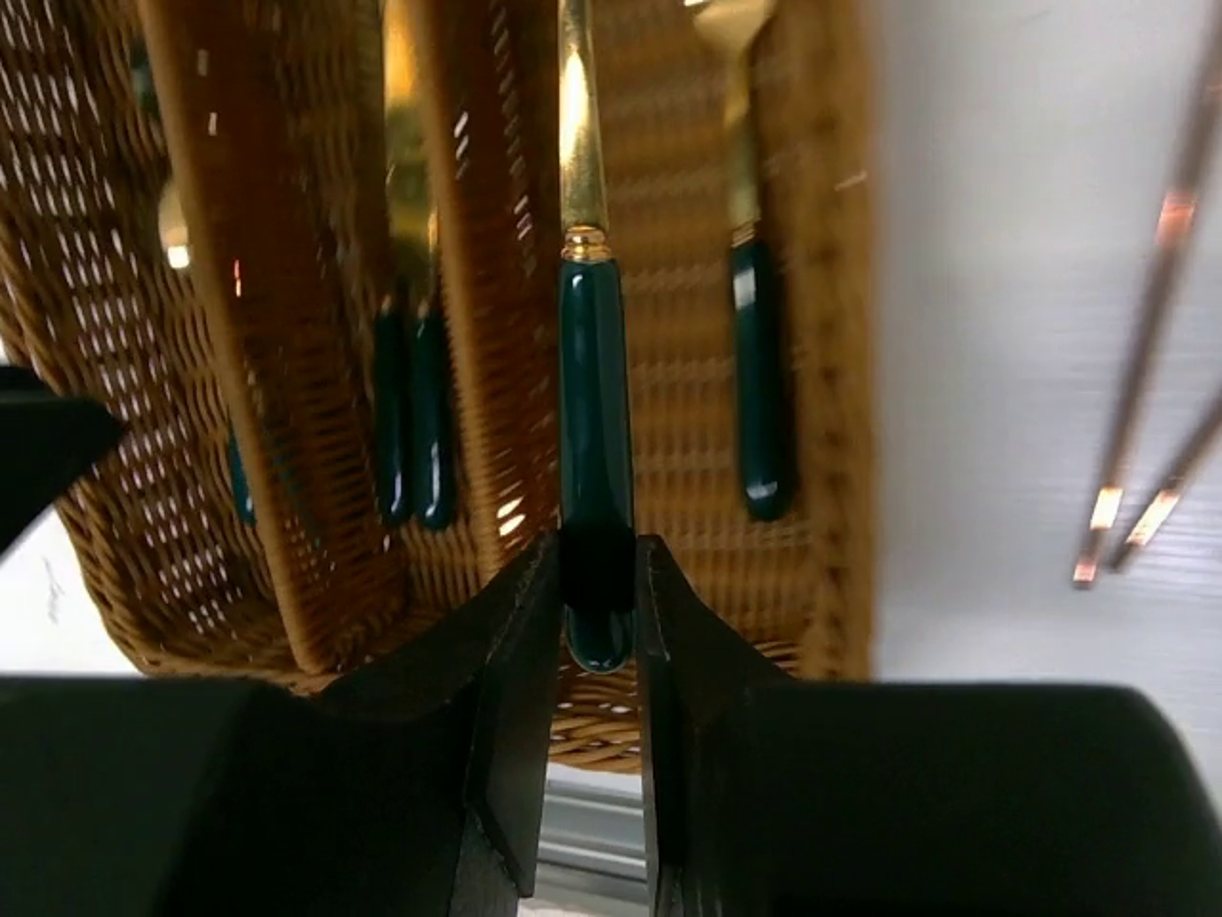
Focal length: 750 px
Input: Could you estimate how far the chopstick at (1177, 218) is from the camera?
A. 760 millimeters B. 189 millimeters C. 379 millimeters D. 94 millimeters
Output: B
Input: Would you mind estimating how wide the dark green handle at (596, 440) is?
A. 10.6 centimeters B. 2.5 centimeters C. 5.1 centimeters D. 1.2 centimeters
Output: D
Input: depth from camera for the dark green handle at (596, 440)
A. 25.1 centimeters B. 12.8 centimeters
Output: B
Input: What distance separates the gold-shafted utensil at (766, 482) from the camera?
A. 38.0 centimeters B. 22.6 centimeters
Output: B
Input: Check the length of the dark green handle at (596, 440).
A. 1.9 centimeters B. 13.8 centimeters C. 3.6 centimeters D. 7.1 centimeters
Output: D
